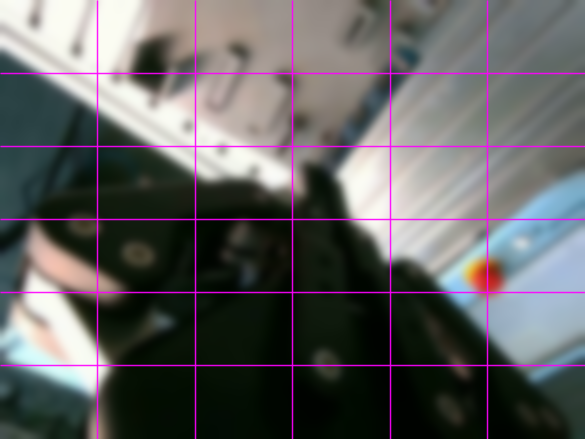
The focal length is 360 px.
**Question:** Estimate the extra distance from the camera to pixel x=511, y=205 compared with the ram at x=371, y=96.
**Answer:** 8.9 inches

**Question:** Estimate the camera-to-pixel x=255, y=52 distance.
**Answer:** 12.3 inches

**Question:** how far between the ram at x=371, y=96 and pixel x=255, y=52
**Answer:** 7.7 inches

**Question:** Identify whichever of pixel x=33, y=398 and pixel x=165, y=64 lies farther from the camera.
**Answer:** pixel x=33, y=398

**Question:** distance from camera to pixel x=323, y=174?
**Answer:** 6.4 inches

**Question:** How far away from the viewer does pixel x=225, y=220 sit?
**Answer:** 4.1 inches

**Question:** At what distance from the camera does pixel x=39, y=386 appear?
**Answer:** 84.2 inches

